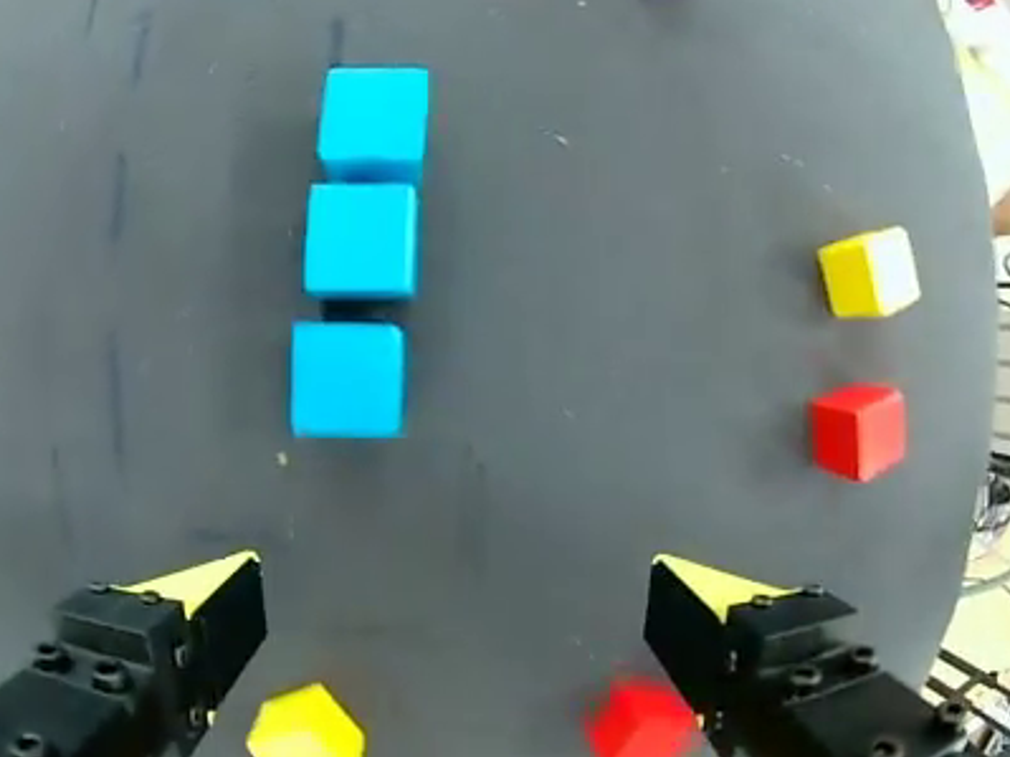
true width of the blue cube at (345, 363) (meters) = 0.031
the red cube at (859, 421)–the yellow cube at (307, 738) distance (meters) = 0.232
